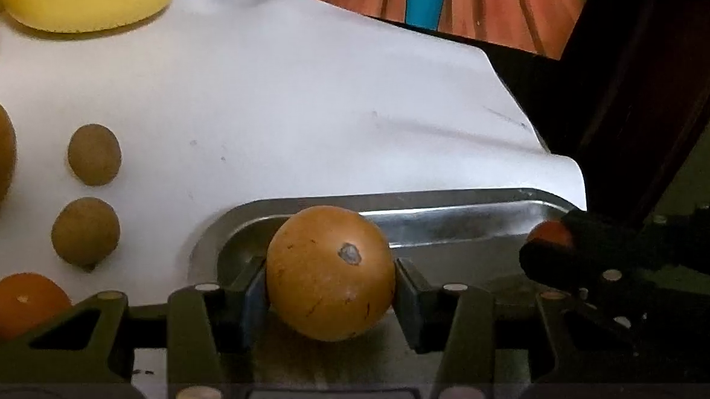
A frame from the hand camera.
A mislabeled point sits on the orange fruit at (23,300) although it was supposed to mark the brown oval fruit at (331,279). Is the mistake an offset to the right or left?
Left
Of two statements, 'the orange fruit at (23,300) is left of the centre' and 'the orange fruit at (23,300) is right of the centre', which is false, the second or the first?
The second
